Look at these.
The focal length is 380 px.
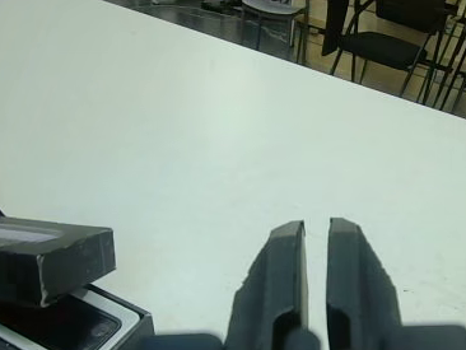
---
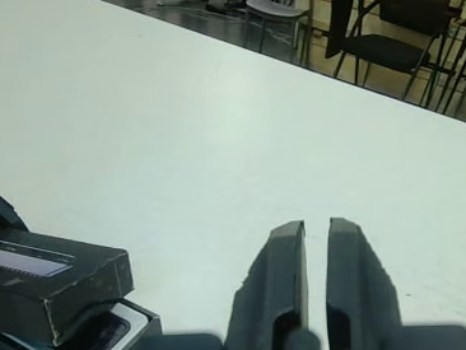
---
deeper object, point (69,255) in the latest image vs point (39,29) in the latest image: point (39,29) in the latest image
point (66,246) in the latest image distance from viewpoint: 224 mm
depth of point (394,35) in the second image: 2354 mm
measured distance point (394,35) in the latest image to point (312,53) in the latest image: 584 mm
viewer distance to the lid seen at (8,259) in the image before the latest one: 187 mm
